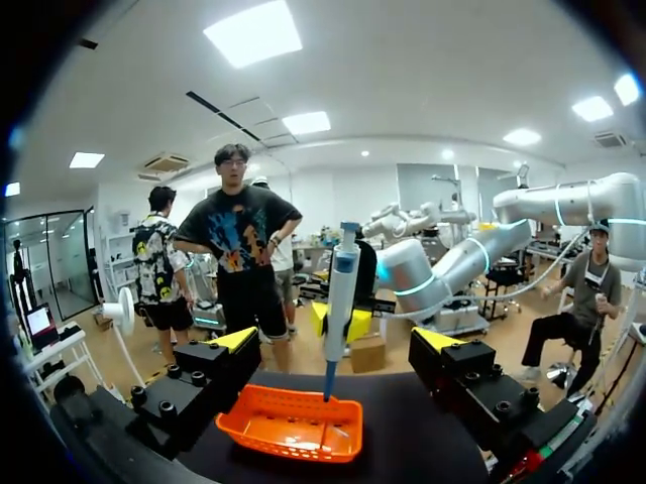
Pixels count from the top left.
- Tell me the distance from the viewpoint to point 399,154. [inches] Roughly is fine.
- Its depth is about 161 inches.
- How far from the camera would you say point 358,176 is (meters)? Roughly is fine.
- Roughly 4.86 meters.
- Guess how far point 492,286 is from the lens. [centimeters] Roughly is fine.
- About 192 centimeters.
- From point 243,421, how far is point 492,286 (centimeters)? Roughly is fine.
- approx 255 centimeters
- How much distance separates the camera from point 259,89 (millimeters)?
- 1599 millimeters.
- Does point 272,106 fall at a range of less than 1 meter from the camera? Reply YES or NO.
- NO
